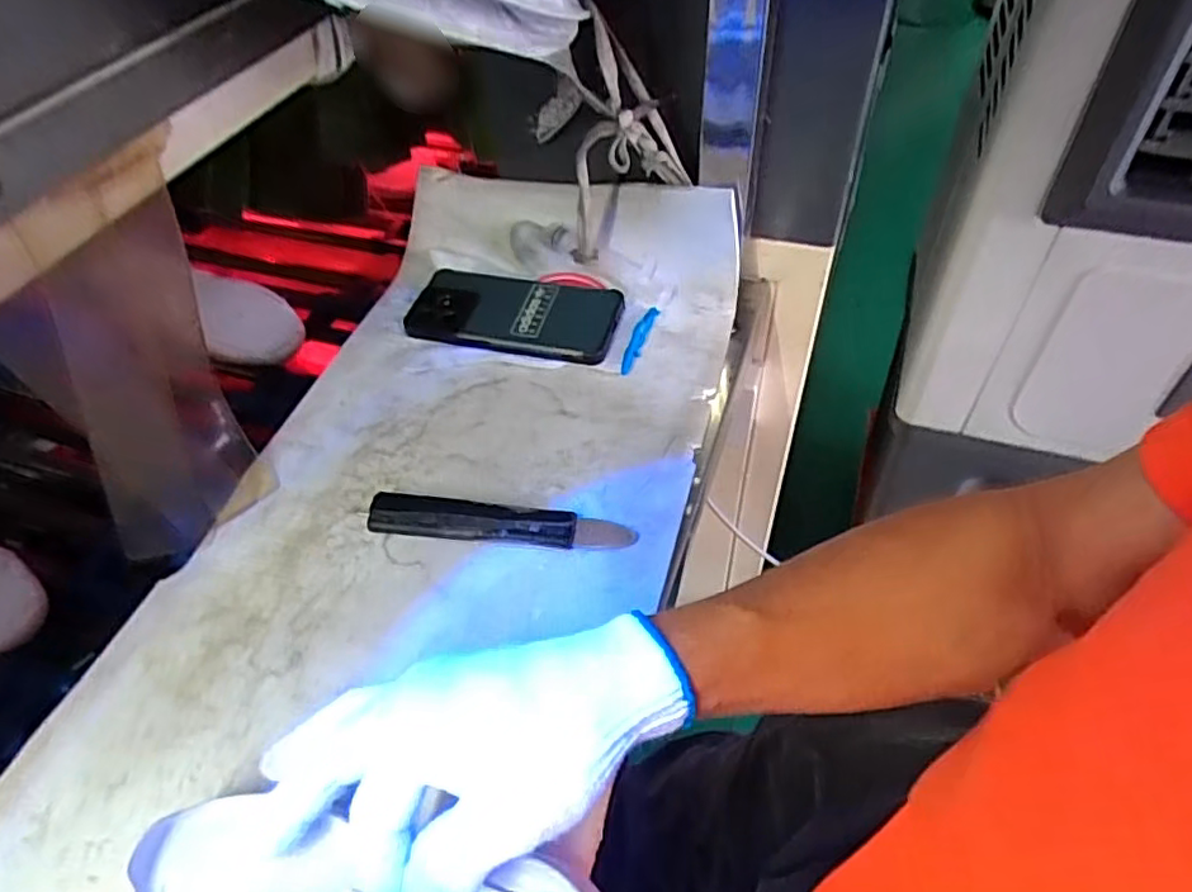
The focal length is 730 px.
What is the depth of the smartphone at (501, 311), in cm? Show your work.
Edges: (412, 303), (616, 329)
Real span across the line of sight ≈ 16.4 cm
Span in pixels = sqrt((616 - 412)^2 + (329 - 303)^2) = 206 px
Depth = focal length * real span / span in pixels = 730 * 16.4 / 206 = 58.1 cm
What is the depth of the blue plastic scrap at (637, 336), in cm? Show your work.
Edges: (653, 306), (621, 375)
Real span across the line of sight ≈ 5.9 cm
Span in pixels = sqrt((653 - 621)^2 + (375 - 306)^2) = 76 px
Depth = focal length * real span / span in pixels = 730 * 5.9 / 76 = 56.7 cm
